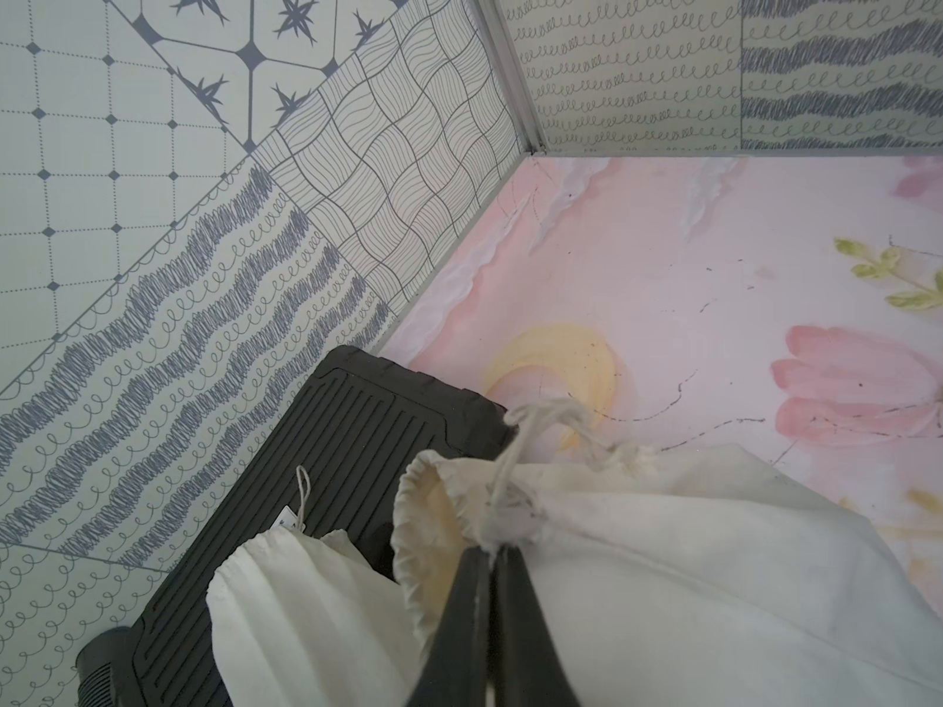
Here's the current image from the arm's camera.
[request] You're trying to reach the black ribbed tool case @ (371, 410). Move left or right?
[reply] Left.
[request] would 41 cm of forward travel leave the gripper short of the black ribbed tool case @ (371, 410)
[reply] No.
